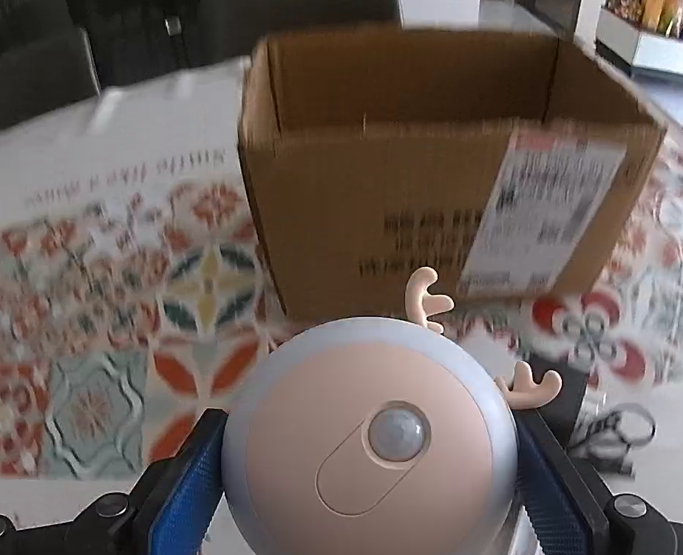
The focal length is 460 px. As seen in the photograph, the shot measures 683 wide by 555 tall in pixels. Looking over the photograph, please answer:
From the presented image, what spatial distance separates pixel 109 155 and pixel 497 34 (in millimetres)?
456

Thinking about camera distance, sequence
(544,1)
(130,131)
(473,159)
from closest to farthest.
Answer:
(473,159), (130,131), (544,1)

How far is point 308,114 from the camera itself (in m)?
0.34

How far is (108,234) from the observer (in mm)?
407

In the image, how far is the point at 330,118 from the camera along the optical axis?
344 mm

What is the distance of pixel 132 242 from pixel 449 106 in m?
0.30

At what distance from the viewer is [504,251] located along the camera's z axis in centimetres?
26.7

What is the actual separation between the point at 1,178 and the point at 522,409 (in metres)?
0.71

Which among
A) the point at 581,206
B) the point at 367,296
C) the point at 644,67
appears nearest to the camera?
the point at 581,206

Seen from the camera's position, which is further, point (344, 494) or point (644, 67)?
point (644, 67)

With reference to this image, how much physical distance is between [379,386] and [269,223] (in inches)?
6.28

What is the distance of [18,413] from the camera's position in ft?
0.94

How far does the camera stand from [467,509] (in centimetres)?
8.4

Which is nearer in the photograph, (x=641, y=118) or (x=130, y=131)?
(x=641, y=118)

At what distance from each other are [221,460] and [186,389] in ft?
0.70

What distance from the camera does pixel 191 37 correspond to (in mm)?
1416

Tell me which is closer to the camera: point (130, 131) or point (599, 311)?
point (599, 311)

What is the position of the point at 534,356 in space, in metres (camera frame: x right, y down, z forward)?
(0.122, 0.049, 0.266)

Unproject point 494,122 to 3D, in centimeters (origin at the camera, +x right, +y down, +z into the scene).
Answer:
(12.7, -13.2, 35.1)

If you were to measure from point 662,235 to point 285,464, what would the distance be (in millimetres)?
423

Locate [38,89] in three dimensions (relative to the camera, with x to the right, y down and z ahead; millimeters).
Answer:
(-554, -344, 639)

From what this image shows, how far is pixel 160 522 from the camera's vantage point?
0.231 feet

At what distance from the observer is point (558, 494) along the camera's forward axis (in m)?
0.08
